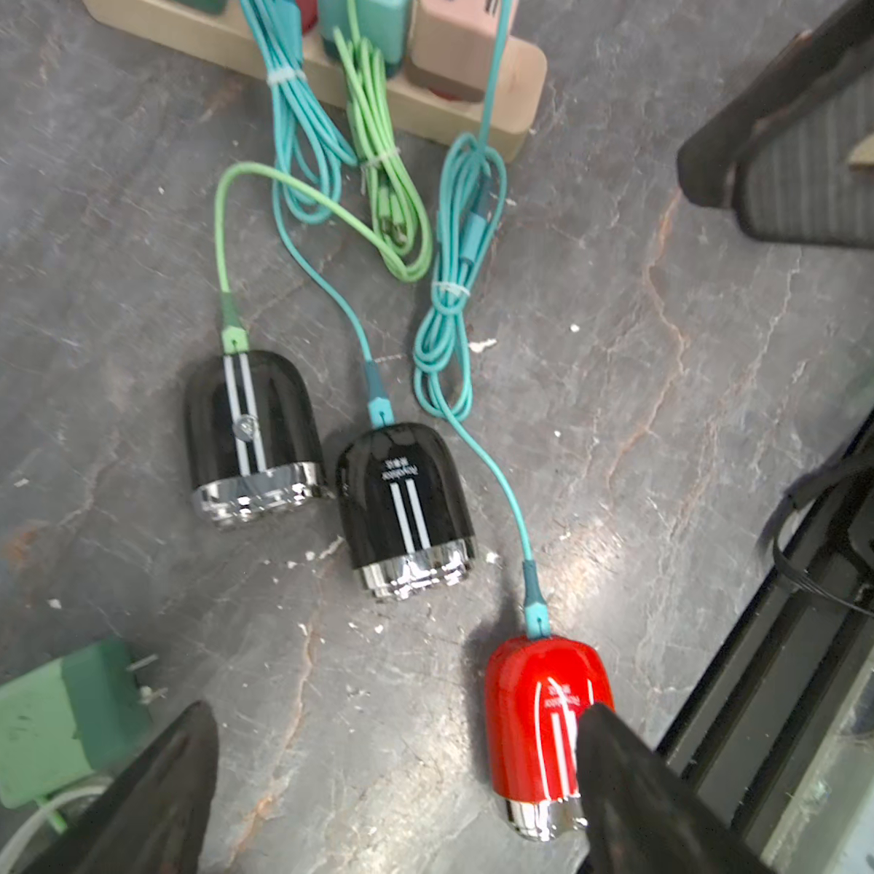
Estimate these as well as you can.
<question>Does the green adapter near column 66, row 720 need to move down or up in the image so that it reaches the beige power strip?</question>
<answer>Up</answer>
<question>Are the fingertips left or right of the green adapter from this viewpoint?</question>
<answer>Right</answer>
<question>To end up at the green adapter, should the beige power strip be nudged left or right?</question>
<answer>Left</answer>
